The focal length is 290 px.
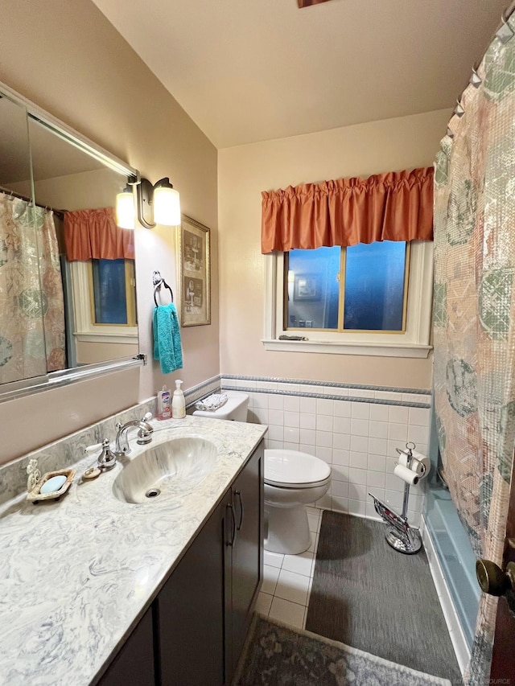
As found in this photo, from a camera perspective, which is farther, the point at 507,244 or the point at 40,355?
the point at 40,355

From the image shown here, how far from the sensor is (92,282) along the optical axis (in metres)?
1.11

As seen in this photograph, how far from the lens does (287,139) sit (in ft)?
6.17

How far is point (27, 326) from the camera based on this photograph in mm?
889

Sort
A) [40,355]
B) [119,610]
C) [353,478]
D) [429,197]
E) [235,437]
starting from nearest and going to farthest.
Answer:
[119,610], [40,355], [235,437], [429,197], [353,478]

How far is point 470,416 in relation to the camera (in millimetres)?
961

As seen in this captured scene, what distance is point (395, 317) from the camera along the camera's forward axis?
6.19 ft

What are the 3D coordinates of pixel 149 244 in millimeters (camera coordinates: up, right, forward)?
(472, -520, 1403)

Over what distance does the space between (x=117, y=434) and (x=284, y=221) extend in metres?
1.53

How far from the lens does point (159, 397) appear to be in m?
1.42

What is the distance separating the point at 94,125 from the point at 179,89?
2.09 ft

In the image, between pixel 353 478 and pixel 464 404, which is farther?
pixel 353 478

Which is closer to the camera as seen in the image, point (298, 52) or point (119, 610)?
point (119, 610)

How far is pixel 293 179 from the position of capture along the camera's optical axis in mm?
1896

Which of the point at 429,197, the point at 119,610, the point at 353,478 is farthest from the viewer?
the point at 353,478

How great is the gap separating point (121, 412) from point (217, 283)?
1173mm

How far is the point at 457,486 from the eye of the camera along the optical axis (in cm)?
109

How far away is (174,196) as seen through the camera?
1341mm

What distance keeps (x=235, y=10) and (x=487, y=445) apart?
170 cm

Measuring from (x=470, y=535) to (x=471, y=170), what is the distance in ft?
4.11

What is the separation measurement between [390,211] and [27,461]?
2.00 meters

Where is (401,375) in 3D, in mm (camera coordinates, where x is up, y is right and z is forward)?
(-205, 892, 1813)

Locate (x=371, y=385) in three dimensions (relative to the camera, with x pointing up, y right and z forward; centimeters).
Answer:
(-27, 73, 187)
